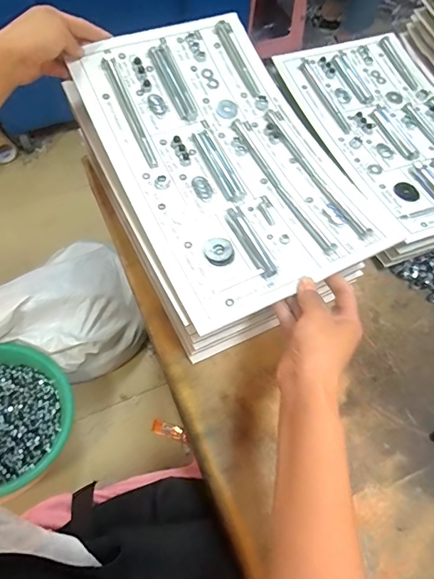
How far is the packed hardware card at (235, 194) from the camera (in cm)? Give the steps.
Endpoints: (162, 27), (294, 293)
Physical size: about 34.3 cm
Apparent size = sqrt((294 - 162)^2 + (293 - 27)^2) = 297 px
Focal length: about 410 px
Depth = focal length * physical size / apparent size = 410 * 34.3 / 297 = 47.4 cm
